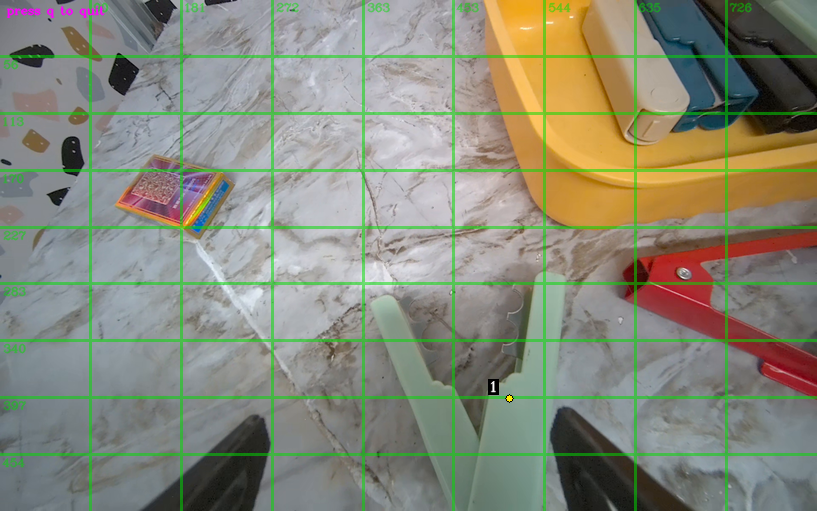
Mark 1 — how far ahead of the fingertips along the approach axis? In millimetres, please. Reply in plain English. Along the gripper's pointing direction, mark 1 lies ahead of the fingertips by 39 millimeters.
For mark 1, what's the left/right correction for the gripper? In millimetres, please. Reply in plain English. Measured sideways from the fingers, the position of mark 1 is 53 millimeters right.
